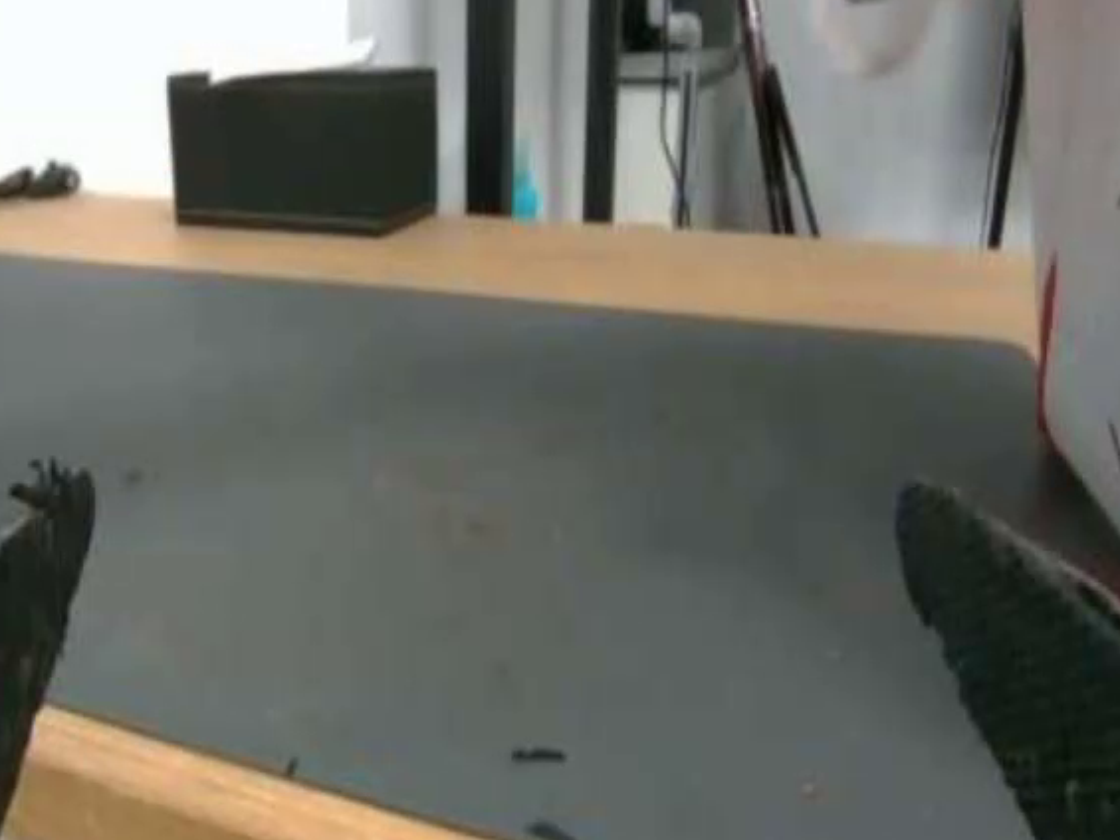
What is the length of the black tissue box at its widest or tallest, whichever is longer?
23 cm.
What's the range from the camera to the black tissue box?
78 cm.
